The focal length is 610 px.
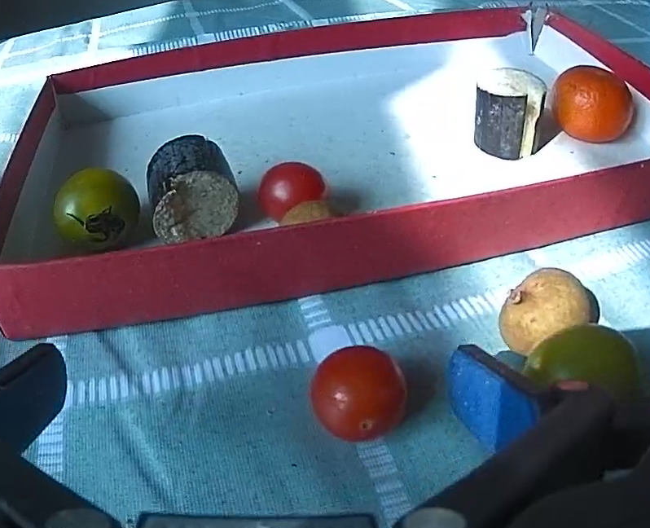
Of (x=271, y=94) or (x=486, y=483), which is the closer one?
(x=486, y=483)

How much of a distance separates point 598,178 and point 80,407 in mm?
195

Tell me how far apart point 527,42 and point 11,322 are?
13.74 inches

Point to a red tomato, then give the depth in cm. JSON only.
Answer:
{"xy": [358, 392], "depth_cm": 15.5}

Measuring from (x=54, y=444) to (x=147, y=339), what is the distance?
0.166 feet

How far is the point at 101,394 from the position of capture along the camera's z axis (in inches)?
7.06

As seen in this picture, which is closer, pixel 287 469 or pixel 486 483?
pixel 486 483

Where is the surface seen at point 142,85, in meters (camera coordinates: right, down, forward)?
(-0.105, -0.102, 0.329)

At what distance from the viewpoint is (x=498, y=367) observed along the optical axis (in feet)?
0.410

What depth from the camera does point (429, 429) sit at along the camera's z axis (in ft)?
0.551

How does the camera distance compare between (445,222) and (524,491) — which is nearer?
(524,491)

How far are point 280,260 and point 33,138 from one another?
15.7 cm

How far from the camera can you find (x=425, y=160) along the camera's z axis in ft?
0.922

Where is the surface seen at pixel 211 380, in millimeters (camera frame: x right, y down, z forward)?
(-35, 36, 185)

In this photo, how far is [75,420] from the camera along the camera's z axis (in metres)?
0.171

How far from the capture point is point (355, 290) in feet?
0.705

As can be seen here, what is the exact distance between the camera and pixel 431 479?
0.510 ft

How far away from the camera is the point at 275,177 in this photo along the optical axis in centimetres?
23.0
